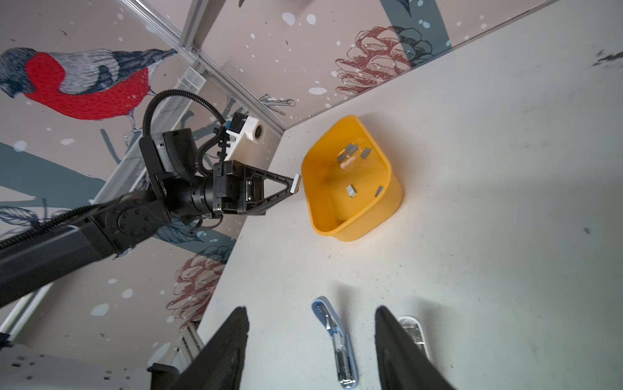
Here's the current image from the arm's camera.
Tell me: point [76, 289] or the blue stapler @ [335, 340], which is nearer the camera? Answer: The blue stapler @ [335, 340].
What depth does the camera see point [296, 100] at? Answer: 30.4 inches.
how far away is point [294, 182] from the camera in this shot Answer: 11.8 inches.
